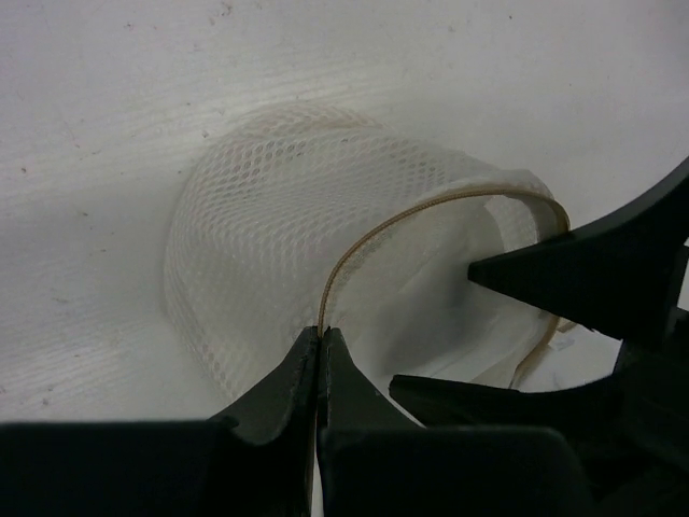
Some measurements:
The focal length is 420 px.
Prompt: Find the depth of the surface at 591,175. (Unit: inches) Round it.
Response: Around 12 inches.

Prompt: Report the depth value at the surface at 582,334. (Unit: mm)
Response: Around 327 millimetres.

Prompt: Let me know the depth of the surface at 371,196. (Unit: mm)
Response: Around 195 millimetres.

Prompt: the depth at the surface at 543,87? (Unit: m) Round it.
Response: Around 0.27 metres.

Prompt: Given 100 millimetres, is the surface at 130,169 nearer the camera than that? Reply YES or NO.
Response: NO.

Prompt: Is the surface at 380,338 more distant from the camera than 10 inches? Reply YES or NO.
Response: NO.

